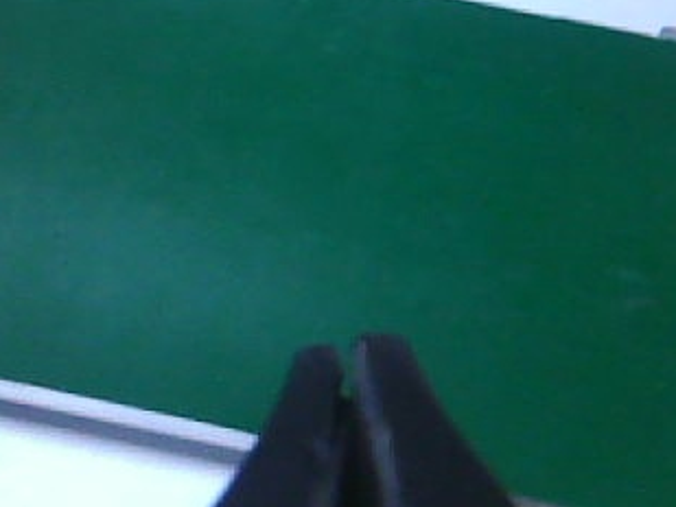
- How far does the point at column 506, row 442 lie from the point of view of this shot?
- 29.1 centimetres.
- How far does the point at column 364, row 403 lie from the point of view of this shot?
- 9.8 centimetres.
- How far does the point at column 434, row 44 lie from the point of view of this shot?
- 32.3 centimetres.
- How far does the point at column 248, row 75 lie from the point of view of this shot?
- 31.7 centimetres.
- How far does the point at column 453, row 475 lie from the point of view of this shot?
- 8.6 centimetres.
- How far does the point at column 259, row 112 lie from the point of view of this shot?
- 31.4 centimetres.
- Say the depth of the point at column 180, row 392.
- 29.0 centimetres.
